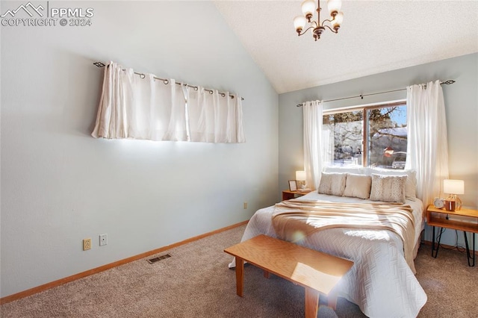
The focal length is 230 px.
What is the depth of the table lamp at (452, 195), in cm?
270.1
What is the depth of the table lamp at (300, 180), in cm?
414.8
